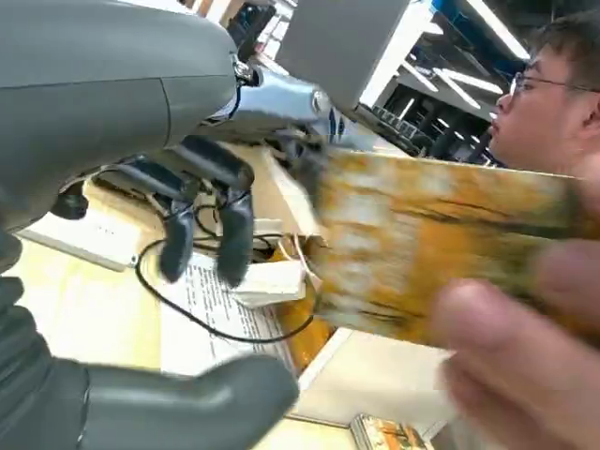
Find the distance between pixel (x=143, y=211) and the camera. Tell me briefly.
From the lens, pixel (x=143, y=211) is about 20.3 in away.
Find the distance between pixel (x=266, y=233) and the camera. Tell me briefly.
From the lens, pixel (x=266, y=233) is about 22.7 in away.
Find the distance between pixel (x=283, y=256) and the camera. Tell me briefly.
From the lens, pixel (x=283, y=256) is about 21.0 in away.
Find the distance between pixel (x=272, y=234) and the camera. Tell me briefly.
From the lens, pixel (x=272, y=234) is about 22.8 in away.
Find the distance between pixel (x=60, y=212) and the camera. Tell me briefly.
From the lens, pixel (x=60, y=212) is about 15.1 in away.
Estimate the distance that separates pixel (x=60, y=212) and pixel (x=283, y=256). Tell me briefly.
Going straight from pixel (x=60, y=212) to pixel (x=283, y=256) covers 10.3 in.
